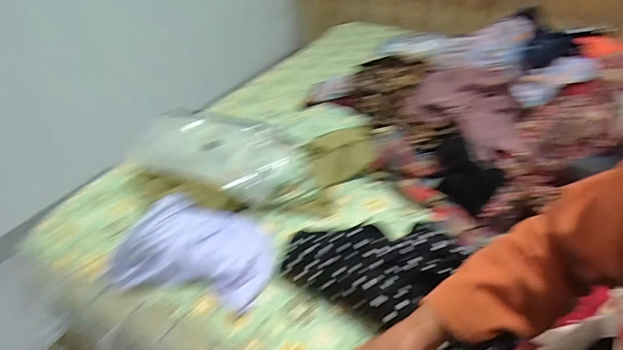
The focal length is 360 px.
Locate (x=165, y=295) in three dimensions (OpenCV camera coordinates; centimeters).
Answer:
(-24.5, 20.2, 60.4)

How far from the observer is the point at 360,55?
1828mm

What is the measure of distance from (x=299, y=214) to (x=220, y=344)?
1.048 ft

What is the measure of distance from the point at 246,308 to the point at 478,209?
19.86 inches

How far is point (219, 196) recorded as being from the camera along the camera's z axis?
2.369ft

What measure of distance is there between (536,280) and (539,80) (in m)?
0.662

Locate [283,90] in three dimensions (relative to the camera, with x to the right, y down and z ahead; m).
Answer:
(-0.107, -0.321, 1.375)

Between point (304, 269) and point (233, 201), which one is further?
point (233, 201)

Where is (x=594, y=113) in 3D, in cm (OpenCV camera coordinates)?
(60.3, -13.0, 76.5)

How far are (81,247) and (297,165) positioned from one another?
0.462m

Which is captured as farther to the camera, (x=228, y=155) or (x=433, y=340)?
(x=228, y=155)

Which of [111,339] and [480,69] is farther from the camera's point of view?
[480,69]

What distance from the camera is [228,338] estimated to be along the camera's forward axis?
55.4 cm

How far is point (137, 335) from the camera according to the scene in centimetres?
59.0

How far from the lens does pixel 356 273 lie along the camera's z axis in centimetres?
55.9

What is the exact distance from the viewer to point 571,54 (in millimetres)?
853

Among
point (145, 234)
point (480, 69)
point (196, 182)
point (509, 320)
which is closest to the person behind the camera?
point (509, 320)

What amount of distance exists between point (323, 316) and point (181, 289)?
9.56 inches

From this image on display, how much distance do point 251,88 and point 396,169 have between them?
0.690 meters

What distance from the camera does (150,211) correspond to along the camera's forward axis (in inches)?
26.80

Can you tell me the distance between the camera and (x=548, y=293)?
0.355 meters

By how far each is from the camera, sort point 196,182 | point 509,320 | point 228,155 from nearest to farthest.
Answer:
point 509,320 < point 196,182 < point 228,155

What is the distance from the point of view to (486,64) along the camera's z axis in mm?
896
